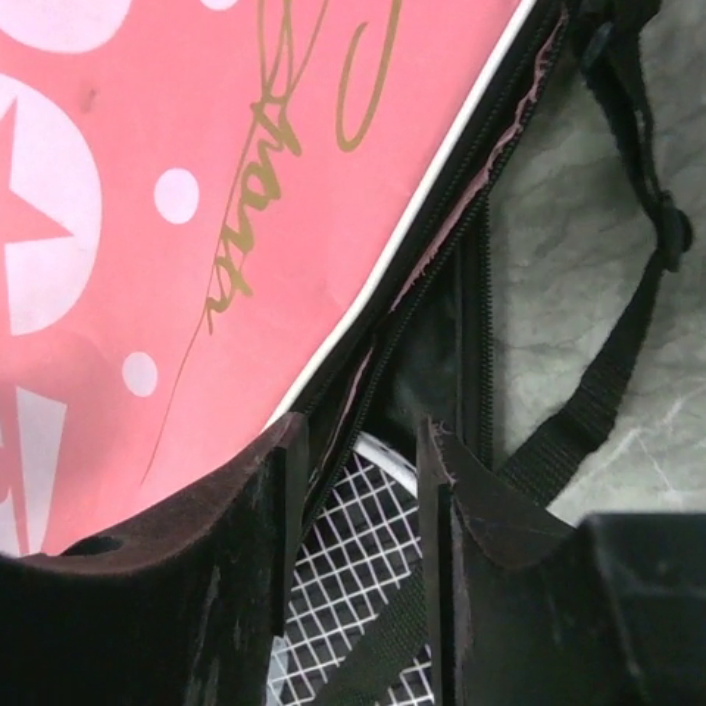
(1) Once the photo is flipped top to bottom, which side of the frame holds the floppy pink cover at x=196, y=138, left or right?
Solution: left
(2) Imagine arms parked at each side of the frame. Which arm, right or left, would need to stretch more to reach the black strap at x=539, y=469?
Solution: left
